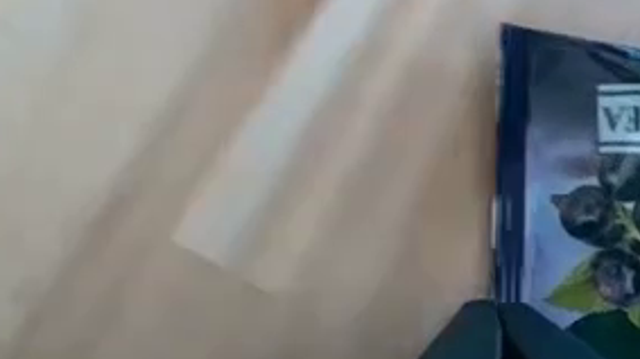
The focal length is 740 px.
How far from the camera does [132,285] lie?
0.355 ft

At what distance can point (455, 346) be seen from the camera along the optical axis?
8.6cm

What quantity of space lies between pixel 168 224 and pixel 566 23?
0.247 ft

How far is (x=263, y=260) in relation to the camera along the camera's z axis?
0.110m

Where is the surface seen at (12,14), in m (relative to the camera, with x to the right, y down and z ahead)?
(-0.046, -0.025, 0.122)

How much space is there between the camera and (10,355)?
104mm

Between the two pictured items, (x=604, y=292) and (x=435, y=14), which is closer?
(x=604, y=292)

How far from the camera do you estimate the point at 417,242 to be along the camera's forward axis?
11.2cm

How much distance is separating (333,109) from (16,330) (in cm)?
5.5

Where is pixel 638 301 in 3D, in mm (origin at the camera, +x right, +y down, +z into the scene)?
(47, 18, 103)

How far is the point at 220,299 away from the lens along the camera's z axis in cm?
10.8

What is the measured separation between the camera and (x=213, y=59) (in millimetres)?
121

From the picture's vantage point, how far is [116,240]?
0.110 meters

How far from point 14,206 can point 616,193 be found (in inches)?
3.45

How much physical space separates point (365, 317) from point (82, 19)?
6.4 centimetres

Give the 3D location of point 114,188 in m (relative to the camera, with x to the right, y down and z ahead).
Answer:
(-0.029, 0.001, 0.113)

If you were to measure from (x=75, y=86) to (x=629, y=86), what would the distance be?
0.086 meters

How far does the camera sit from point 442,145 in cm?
11.8

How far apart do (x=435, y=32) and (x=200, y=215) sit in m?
0.049
